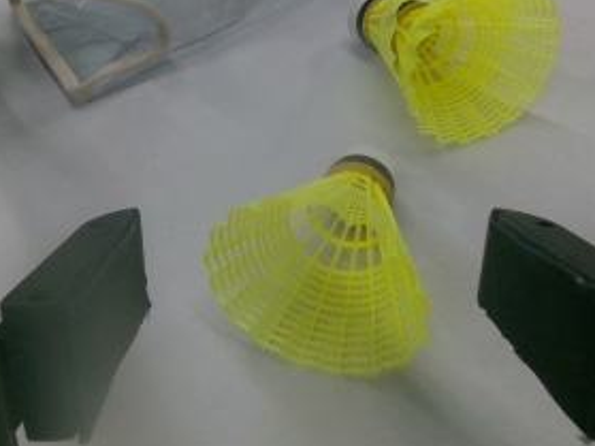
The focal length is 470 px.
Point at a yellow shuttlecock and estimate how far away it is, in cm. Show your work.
Location: (316, 284)
Edge pixels: (224, 306), (408, 252)
Size in the image = sqrt((408 - 224)**2 + (306 - 252)**2) = 192 px
Physical size ~ 6.0 cm
Depth = focal length * physical size / size in the image = 470 * 6.0 / 192 = 14.7 cm
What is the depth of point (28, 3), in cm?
39.3
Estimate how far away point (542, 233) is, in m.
0.082
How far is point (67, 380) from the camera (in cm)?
6.3
